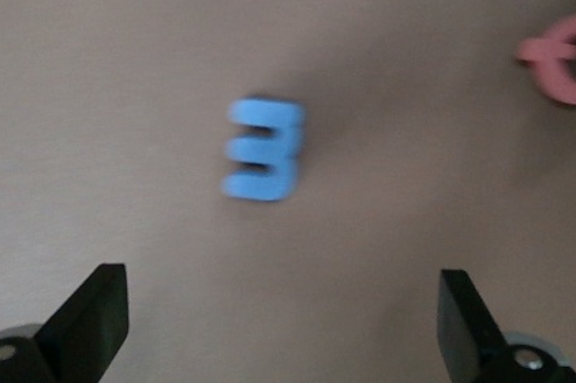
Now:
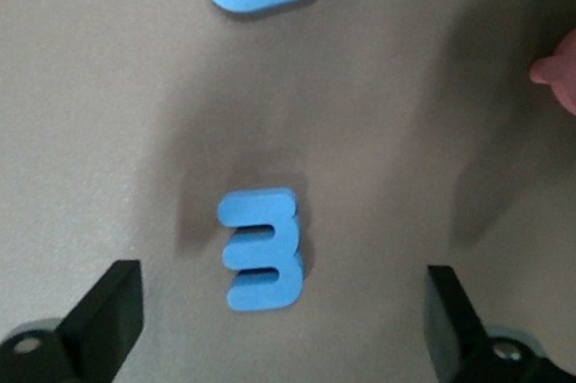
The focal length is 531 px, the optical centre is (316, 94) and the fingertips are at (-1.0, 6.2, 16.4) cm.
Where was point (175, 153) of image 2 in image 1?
[208, 57]
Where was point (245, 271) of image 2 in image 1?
[243, 163]
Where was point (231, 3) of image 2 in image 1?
out of view
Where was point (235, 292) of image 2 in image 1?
[230, 179]
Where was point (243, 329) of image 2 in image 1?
[232, 214]
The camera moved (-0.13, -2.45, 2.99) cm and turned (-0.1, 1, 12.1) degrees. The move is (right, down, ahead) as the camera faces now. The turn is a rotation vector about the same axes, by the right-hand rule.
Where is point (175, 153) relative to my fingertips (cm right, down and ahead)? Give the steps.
Same point in image 1: (208, 57)
Lens distortion: small
Without the rotation = (208, 57) rotated by (0.1, -1, -12.1) degrees = (193, 80)
Shift in y = 80 - 153 = -73 px
Pixels from centre = 80 - 94 = -14 px
Depth = (focal length * move down - pixels from centre * move ahead) / shift = (531 * (-2.45) - (-14) * 2.99) / (-73) = (-1300.95 - (-41.86)) / (-73) = -1259.09 / (-73) = 17.2 cm
Right of the camera = (x - centre x) * depth / focal length = (175 - 316) * 17.2 / 531 = -4.6 cm
Down from the camera = (y - centre y) * depth / focal length = (153 - 94) * 17.2 / 531 = 1.9 cm
Offset = (right, down, depth) - fingertips = (-4.6, 1.9, 17.2) - (-1.0, 6.2, 16.4) = (-3.6, -4.3, 0.8) cm
Between the fingers? no
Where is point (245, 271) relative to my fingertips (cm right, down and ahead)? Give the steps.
Same point in image 1: (243, 163)
Lens distortion: small
Without the rotation = (243, 163) rotated by (0.1, -1, -12.1) degrees = (250, 177)
Shift in y = 177 - 271 = -94 px
Pixels from centre = 177 - 94 = 83 px
Depth = (focal length * move down - pixels from centre * move ahead) / shift = (531 * (-2.45) - 83 * 2.99) / (-94) = (-1300.95 - 248.17) / (-94) = -1549.12 / (-94) = 16.5 cm
Right of the camera = (x - centre x) * depth / focal length = (245 - 316) * 16.5 / 531 = -2.2 cm
Down from the camera = (y - centre y) * depth / focal length = (271 - 94) * 16.5 / 531 = 5.5 cm
Offset = (right, down, depth) - fingertips = (-2.2, 5.5, 16.5) - (-1.0, 6.2, 16.4) = (-1.2, -0.7, 0.1) cm
Between the fingers? yes
